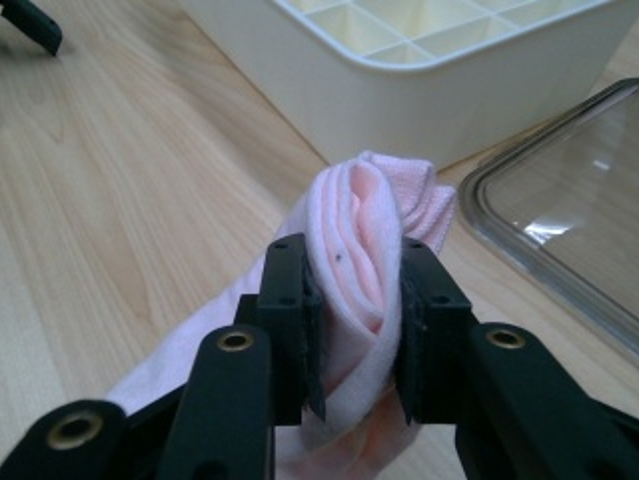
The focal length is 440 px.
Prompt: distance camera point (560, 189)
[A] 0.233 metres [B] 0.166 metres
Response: A

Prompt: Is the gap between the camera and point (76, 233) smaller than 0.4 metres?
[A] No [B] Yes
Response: B

